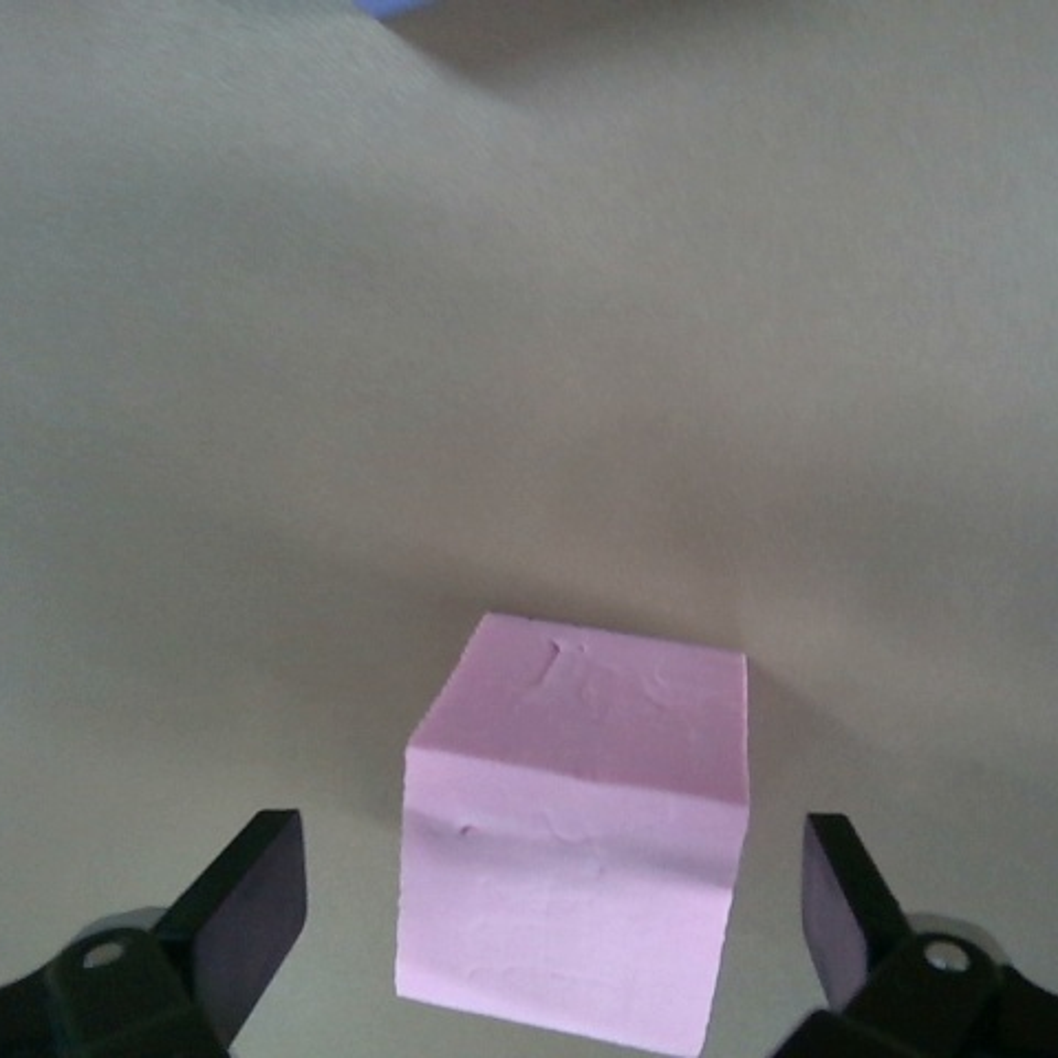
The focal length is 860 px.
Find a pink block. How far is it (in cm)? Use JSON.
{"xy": [578, 799], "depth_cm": 14.7}
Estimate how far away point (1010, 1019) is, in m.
0.100
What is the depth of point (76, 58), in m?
0.177
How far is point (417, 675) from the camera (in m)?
0.212
